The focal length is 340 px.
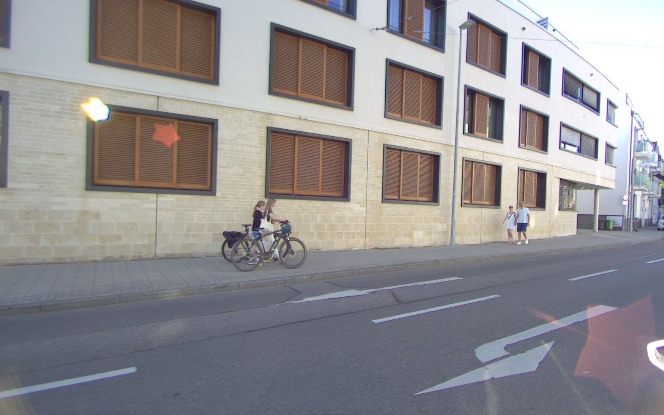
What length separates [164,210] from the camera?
9.05 m

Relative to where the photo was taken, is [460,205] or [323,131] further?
[460,205]

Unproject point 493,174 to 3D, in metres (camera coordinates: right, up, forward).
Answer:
(7.71, 1.66, 16.52)

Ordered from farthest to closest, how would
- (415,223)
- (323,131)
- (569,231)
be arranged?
(569,231)
(415,223)
(323,131)

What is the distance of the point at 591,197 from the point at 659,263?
61.8 feet

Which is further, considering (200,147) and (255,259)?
(200,147)

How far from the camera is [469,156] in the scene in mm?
15086

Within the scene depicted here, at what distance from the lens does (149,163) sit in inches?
354

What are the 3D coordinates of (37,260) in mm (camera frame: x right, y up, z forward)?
(-6884, -1125, 7891)

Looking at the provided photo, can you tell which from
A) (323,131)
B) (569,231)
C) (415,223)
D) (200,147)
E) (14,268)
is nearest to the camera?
(14,268)

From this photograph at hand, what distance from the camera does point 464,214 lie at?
594 inches

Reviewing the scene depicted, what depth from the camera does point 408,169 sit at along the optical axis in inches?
525

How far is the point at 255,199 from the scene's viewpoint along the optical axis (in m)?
8.86

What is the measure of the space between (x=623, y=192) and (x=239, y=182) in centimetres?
3481

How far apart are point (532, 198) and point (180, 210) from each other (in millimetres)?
17948

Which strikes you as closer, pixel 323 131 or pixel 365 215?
pixel 323 131

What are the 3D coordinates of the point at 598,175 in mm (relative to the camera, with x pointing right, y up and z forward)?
(18975, 2362, 24441)

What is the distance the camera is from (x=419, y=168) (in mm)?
13721

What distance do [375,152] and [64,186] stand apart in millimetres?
9047

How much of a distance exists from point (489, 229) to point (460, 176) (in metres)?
3.23

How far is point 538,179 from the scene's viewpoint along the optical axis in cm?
1903

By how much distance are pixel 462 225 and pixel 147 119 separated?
12.5 meters

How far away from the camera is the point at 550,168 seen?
19490 millimetres
